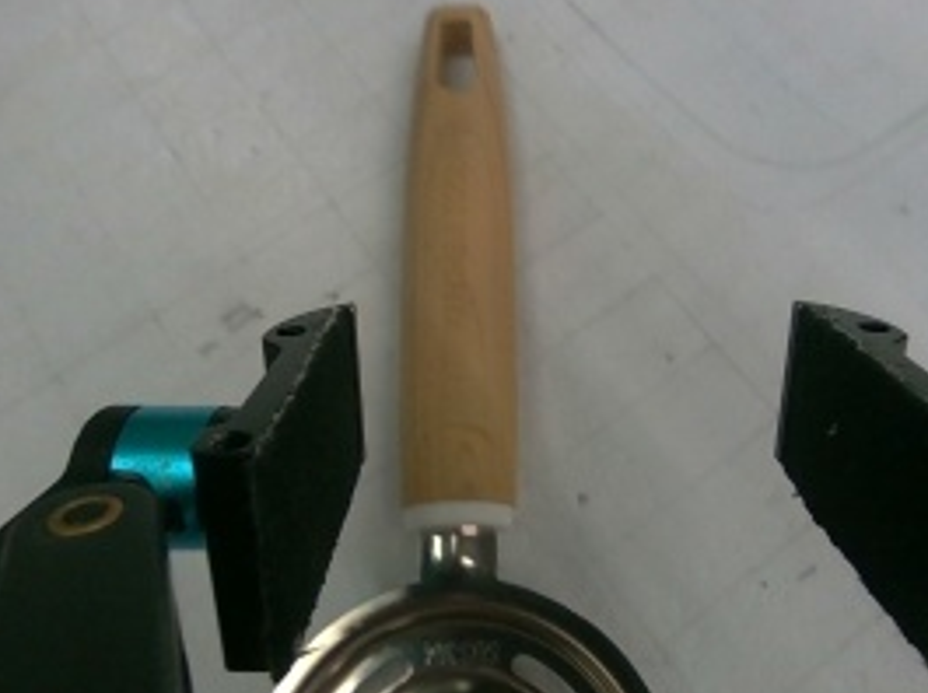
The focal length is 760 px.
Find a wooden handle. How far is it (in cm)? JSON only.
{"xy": [453, 260], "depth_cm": 15.0}
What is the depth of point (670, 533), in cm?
14.7
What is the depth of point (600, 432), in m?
0.15
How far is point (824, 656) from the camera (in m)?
0.14
